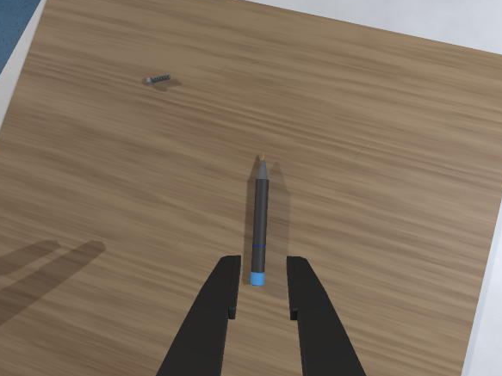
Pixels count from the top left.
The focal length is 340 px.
how should the end effector move to reach pixel (370,261), relative to itself
Measure in centimeters. Reply in plain English.

Getting the fingertips onto pixel (370,261) requires moving 8 cm to the right, 7 cm down and 9 cm forward.

How far apart sideways are the gripper tips and the bolt, and in what direction, in centimeters? Reply in plain English.

Taken left-right from the claw, the bolt is located 9 cm to the left.

how much left or right till im lined up with pixel (470,171)
Measure in centimeters. Reply in plain English.

The horizontal offset in the image from the tool tip to pixel (470,171) is 15 cm to the right.

displacement to pixel (52,346), fingertip origin, gripper axes
Measure in centimeters. Reply in plain English.

Your fingertips get to pixel (52,346) if you move the hand 17 cm to the left, 14 cm down and 8 cm forward.

How big a vertical shift, in the gripper frame, aims the gripper at the bolt, in centimeters? Reply in plain English.

The gripper's vertical error to the bolt, expressed in its own frame, is 5 cm up.

How far ahead of your fingertips is the pen, counting only the way the gripper faces, in centimeters? Reply in plain English.

For the fingertips to be even with the pen, the arm must advance 11 cm.

